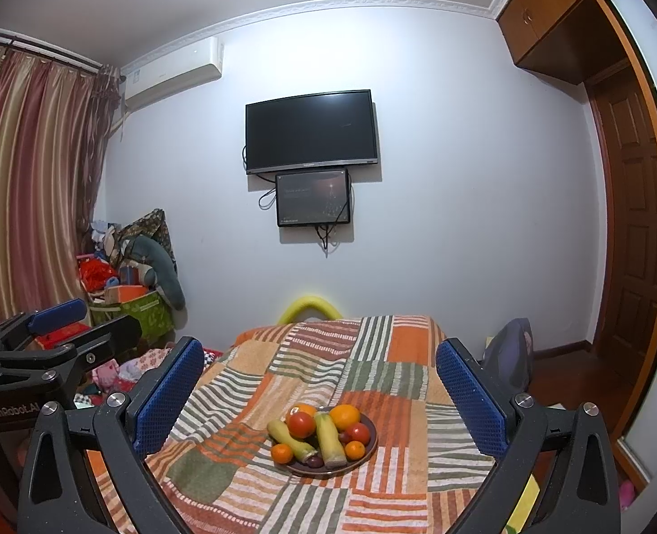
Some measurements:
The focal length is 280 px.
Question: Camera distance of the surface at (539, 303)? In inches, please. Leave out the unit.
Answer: 55.9

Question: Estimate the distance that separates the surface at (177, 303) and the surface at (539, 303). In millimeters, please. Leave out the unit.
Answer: 2371

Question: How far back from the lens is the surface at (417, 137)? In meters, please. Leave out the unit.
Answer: 1.369

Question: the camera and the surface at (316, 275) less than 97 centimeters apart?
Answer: no

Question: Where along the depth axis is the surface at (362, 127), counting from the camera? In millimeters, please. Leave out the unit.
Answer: 1330

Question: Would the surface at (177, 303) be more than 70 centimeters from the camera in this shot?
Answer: yes

